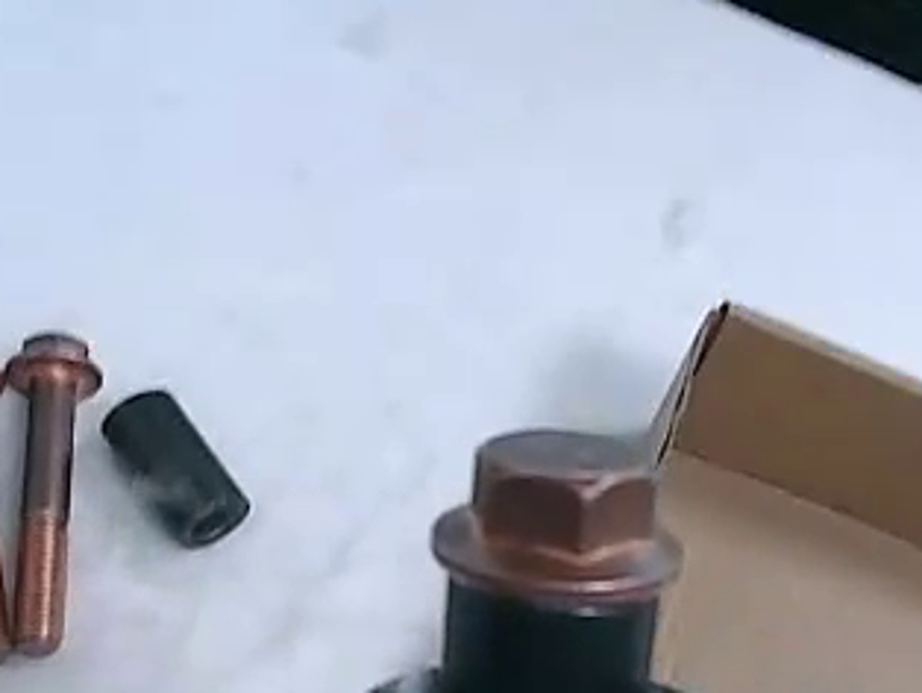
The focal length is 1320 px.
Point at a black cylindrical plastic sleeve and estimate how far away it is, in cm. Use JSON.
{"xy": [177, 477], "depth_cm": 30.8}
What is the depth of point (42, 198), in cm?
35.6
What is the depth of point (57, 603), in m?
0.286
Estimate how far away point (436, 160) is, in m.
0.410
